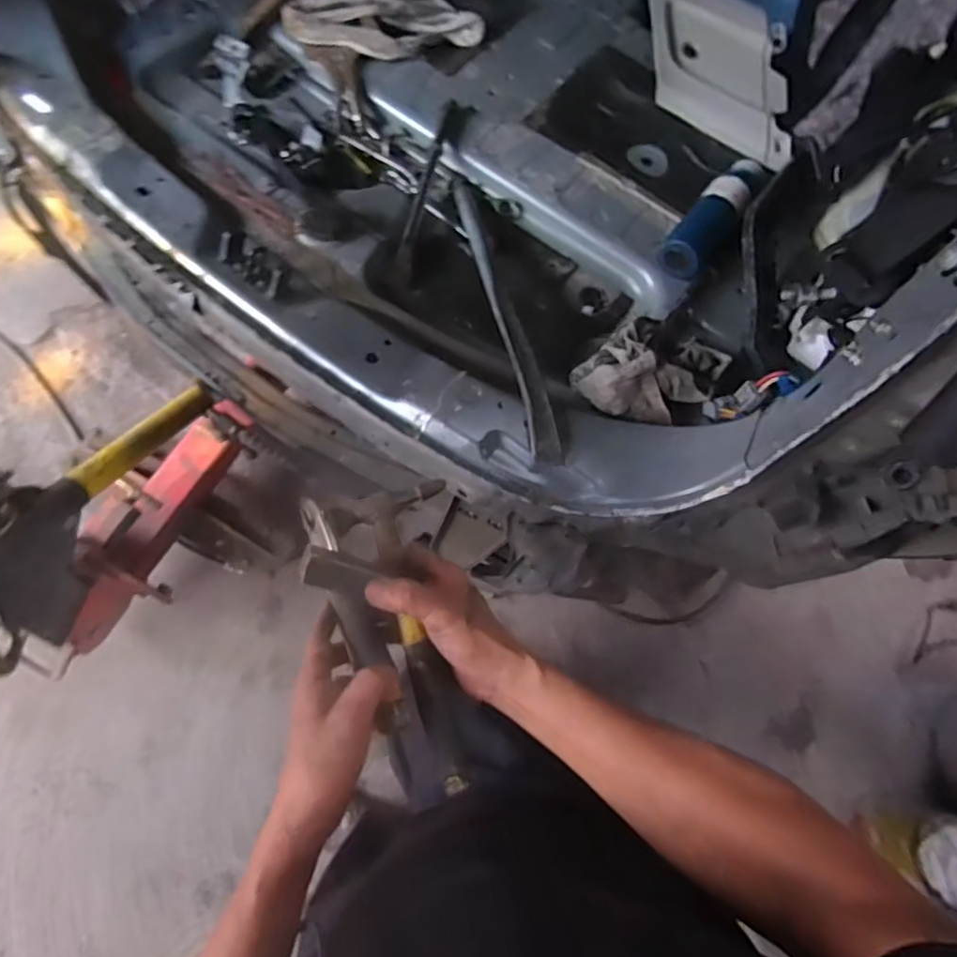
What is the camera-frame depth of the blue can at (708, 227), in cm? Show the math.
Edge pixels: (760, 164), (670, 275)
Actual size parallel to the image plane ≈ 21.0 cm
Apparent size = √((760 − 670)² + (275 − 164)²) = 143 px
Focal length ≈ 600 px
Depth = focal length × actual size ÷ apparent size = 600 × 21.0 ÷ 143 = 88.1 cm
